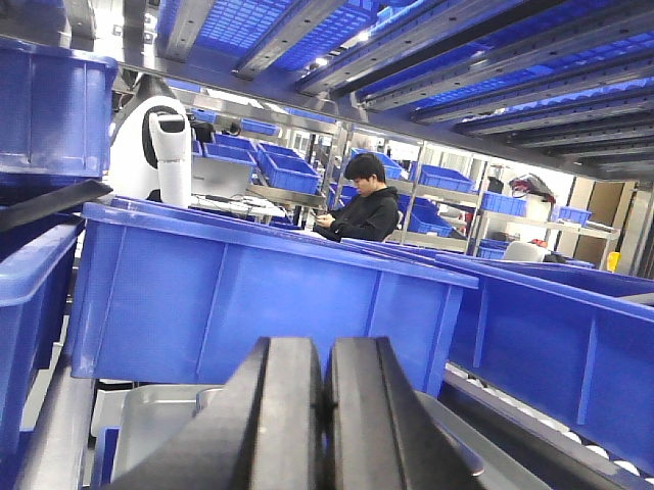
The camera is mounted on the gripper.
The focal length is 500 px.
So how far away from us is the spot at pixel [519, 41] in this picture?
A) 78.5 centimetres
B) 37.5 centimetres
A
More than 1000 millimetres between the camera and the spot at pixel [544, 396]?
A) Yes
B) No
B
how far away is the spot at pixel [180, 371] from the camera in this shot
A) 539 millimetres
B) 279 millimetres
A
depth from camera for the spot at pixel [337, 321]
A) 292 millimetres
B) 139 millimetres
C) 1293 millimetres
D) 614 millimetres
D
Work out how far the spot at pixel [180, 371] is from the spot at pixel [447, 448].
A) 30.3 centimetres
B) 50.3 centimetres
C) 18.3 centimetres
B
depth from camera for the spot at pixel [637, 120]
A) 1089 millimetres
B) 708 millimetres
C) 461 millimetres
A
